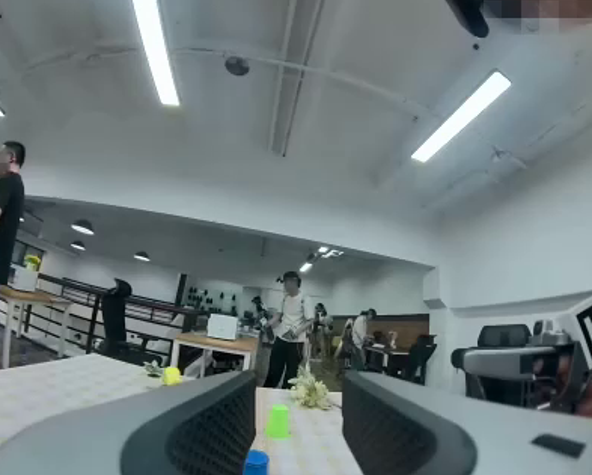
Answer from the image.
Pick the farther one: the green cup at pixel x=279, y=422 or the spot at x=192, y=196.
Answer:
the spot at x=192, y=196
